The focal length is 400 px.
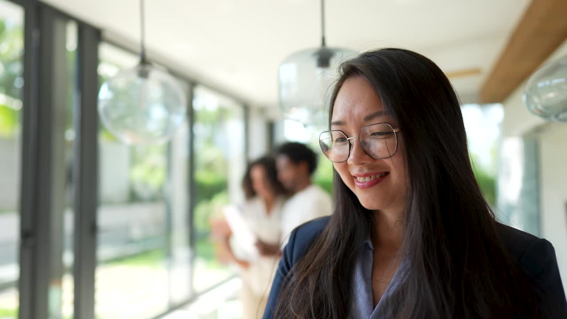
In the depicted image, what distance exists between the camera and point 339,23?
9.58ft

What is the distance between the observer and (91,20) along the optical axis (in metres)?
2.81

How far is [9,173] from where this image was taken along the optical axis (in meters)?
2.34

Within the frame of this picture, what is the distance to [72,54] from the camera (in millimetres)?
2762

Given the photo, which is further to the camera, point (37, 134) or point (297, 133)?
point (297, 133)

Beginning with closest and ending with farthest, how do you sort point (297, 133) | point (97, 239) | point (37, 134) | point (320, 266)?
point (320, 266), point (37, 134), point (97, 239), point (297, 133)

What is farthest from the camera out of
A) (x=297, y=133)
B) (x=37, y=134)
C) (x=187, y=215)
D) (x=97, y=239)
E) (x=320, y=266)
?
(x=297, y=133)

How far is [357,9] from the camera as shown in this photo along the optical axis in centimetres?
266

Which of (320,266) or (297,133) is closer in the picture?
(320,266)

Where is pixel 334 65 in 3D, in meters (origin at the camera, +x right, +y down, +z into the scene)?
(0.17, -0.31, 1.33)

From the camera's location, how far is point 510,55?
309 centimetres

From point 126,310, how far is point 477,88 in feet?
16.1

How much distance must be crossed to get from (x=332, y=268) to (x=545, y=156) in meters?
4.08

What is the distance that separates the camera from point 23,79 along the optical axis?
2.34m

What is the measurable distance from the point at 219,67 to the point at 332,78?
3.05 meters

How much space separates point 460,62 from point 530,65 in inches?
32.1

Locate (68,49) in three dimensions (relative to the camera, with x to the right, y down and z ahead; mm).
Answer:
(-1446, -739, 2727)

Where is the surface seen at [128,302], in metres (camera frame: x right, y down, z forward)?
(-1.34, 1.24, 3.49)

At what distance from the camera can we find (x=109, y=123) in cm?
159

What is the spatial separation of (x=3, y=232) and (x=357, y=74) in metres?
2.30

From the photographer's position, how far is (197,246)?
4574 mm

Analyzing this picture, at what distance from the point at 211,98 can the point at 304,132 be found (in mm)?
3583

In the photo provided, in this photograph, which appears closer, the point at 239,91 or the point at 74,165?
the point at 74,165
